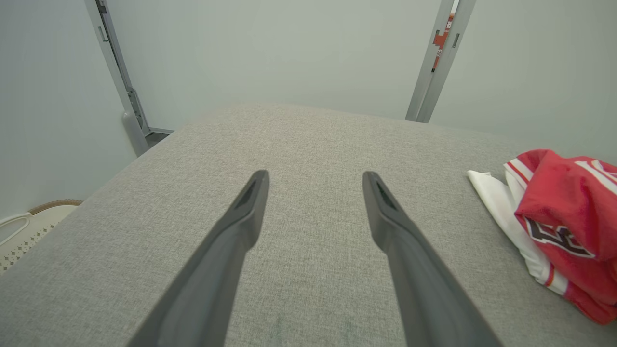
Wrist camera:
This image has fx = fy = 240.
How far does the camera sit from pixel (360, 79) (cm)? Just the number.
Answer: 70.2
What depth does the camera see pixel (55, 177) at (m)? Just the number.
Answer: 0.501
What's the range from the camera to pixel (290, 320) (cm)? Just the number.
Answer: 16.4
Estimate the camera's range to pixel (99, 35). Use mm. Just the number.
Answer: 536
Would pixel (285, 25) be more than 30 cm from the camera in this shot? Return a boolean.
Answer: True
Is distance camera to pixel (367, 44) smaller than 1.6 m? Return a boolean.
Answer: True
